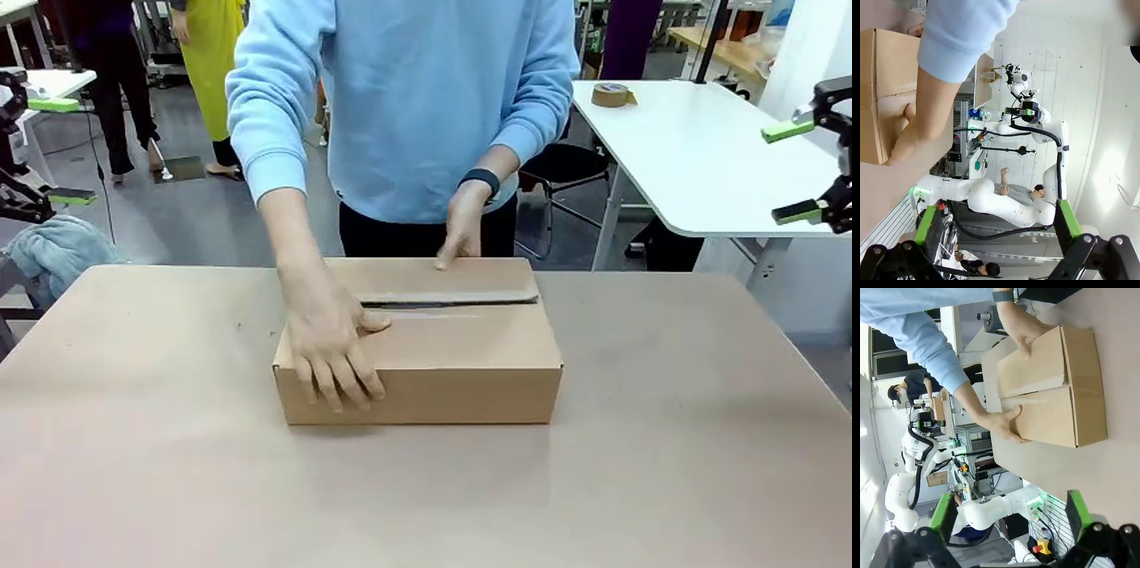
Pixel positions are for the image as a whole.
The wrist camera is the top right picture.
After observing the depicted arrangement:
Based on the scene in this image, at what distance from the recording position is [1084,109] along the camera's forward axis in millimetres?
2882

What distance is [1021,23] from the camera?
8.650ft

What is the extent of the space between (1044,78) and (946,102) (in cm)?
275.7

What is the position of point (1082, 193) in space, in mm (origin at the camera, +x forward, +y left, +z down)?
(3234, -1376, 865)

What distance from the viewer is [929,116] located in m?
0.313

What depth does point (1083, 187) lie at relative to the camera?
325.7 centimetres

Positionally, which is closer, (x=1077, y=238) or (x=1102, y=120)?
(x=1077, y=238)

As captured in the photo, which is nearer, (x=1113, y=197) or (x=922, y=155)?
(x=922, y=155)

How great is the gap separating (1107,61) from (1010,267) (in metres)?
3.185

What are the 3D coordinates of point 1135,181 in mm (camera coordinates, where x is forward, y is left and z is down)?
(1824, -1393, 398)

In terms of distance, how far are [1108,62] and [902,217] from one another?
2.910 metres

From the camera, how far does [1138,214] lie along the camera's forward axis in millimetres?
1663

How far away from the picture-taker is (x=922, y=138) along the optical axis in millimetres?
342

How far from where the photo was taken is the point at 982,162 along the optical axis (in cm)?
273.9

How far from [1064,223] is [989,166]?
10.854 ft

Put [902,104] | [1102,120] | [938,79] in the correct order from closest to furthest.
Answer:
1. [938,79]
2. [902,104]
3. [1102,120]

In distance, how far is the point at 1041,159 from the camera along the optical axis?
126.94 inches
